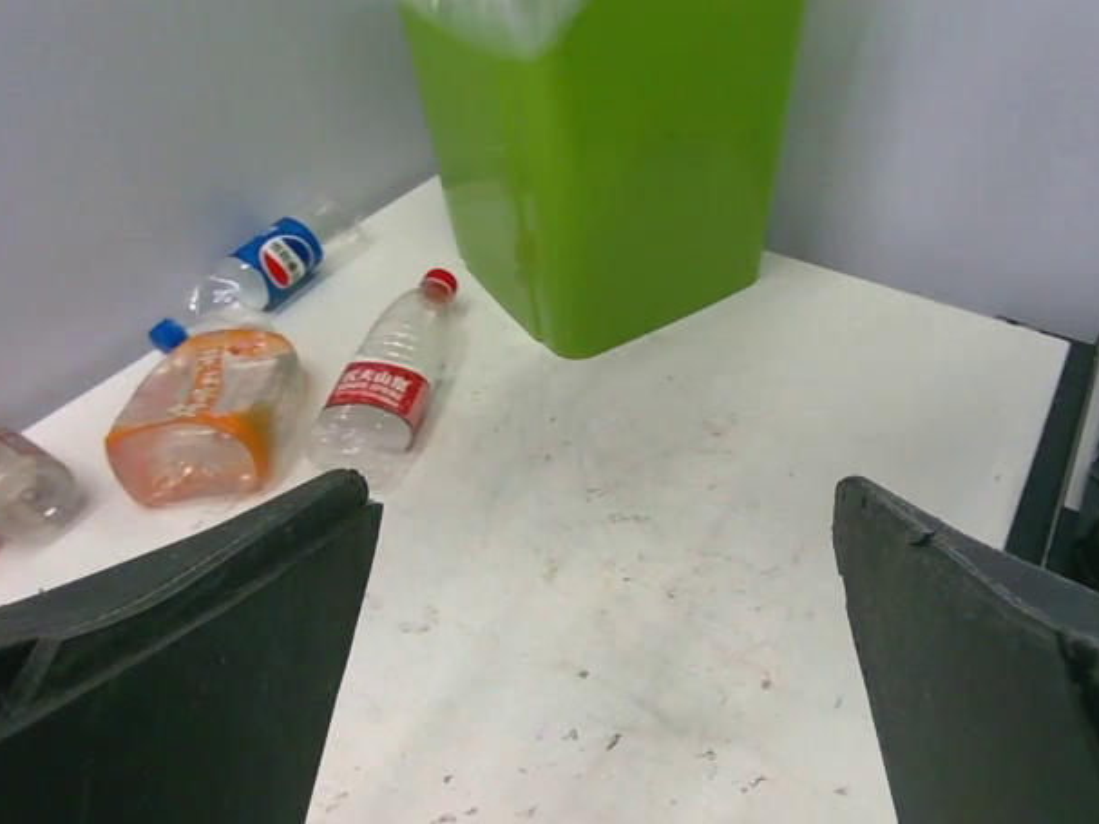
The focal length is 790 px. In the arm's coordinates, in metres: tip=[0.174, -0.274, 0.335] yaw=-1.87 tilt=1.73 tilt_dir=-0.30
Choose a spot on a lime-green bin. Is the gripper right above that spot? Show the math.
Lime-green bin: pixel (605, 136)
Going straight down, the gripper lands: below the image
Gap right in the image ≈ -0.016 m
Gap up in the image ≈ 0.431 m
Image right, in the arm's axes = (cos(yaw), sin(yaw)) = (cos(-1.87), sin(-1.87)) = (-0.295, -0.956)
Image up, in the arm's axes = (-sin(yaw), cos(yaw)) = (0.956, -0.295)
Move = gap right × image right + gap up × image up = -0.016 × (-0.295, -0.956) + 0.431 × (0.956, -0.295) = (0.417, -0.112) m
Target = tip + move = (0.174, -0.274) + (0.417, -0.112) = (0.591, -0.386) m
Length of the move = √(0.417² + (-0.112)²) = 0.432 m
Lined up (within 0.02 m)? 0.432 ≥ 0.02, so no
